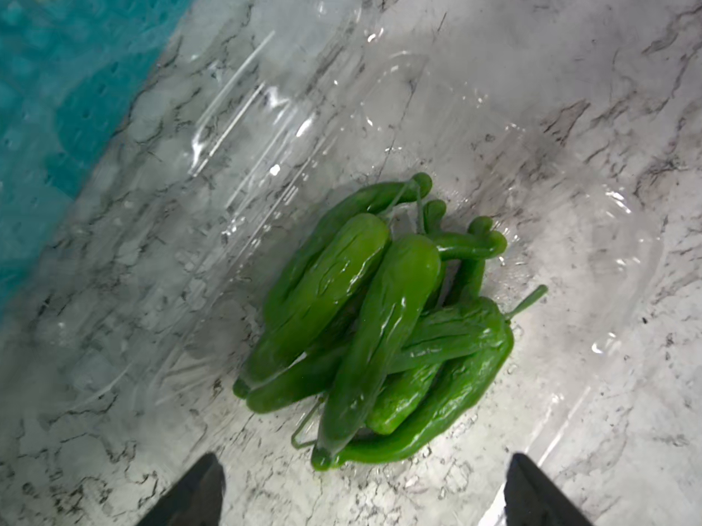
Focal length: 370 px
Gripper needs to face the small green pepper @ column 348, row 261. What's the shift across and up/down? 1 millimetre to the left, then 23 millimetres up
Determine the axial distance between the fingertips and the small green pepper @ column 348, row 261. about 63 millimetres
